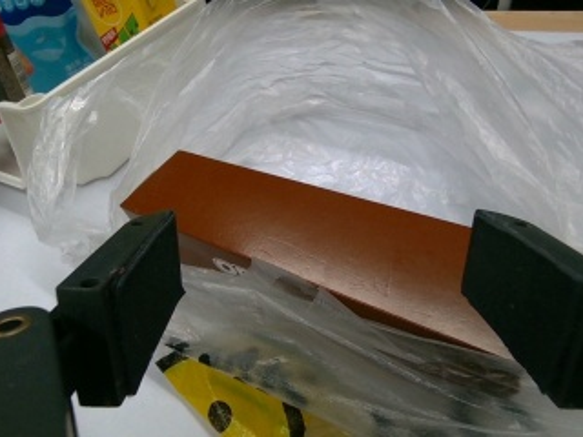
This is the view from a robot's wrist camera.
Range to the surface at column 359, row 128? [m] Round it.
0.30 m
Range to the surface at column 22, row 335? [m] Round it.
0.06 m
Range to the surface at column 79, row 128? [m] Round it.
0.23 m
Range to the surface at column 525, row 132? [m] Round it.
0.18 m
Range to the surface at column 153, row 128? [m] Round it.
0.25 m
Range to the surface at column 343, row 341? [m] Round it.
0.14 m
